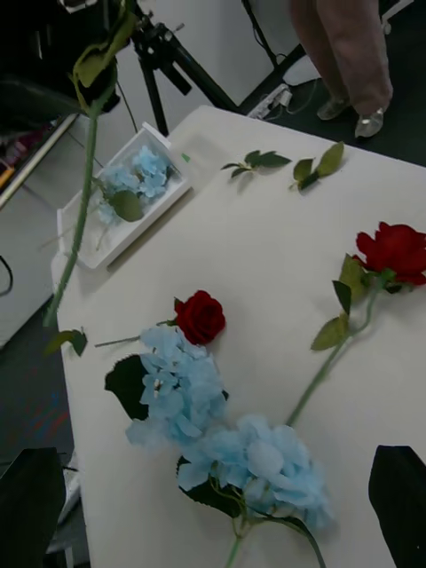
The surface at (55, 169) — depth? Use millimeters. About 2279 millimeters.
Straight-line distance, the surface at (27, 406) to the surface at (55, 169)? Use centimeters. I get 157.8 centimeters.
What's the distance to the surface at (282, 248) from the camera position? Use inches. The camera is 22.9 inches from the surface at (282, 248).
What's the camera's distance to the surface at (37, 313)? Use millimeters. Somewhere near 2931 millimeters.
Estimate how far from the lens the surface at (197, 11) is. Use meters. Depth: 2.212 meters.
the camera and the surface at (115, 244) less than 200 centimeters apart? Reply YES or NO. YES.
